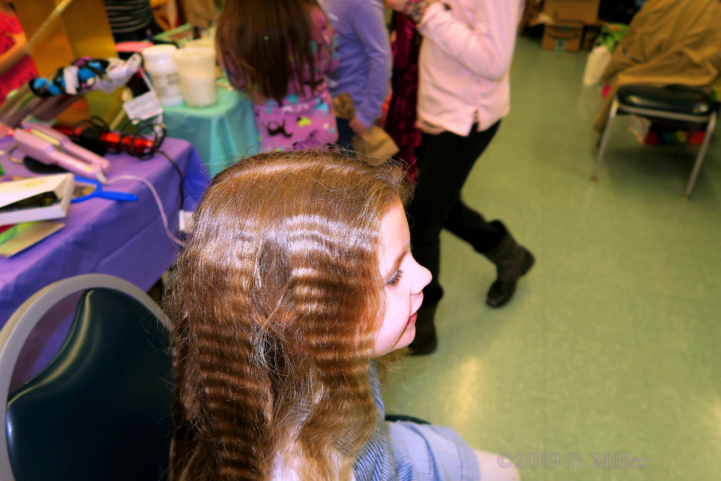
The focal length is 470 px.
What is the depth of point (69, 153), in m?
1.24
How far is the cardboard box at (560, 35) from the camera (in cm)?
422.3
